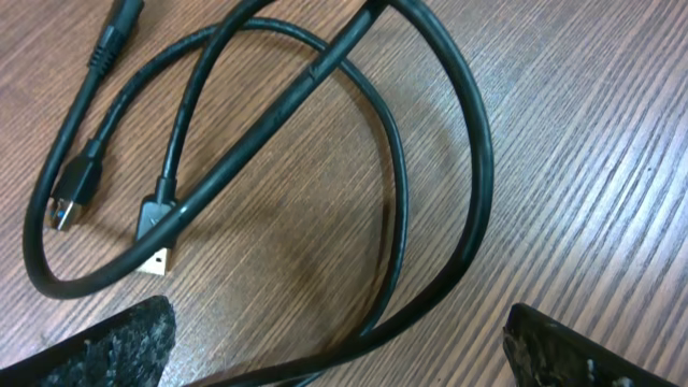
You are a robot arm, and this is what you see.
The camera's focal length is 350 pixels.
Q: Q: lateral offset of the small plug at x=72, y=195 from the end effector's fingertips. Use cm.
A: 11.0 cm to the left
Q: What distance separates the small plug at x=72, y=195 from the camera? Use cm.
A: 14.0 cm
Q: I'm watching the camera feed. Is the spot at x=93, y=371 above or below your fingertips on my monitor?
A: below
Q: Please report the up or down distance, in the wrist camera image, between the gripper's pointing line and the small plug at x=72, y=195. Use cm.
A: 1.0 cm up
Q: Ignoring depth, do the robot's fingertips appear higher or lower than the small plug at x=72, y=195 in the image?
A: lower
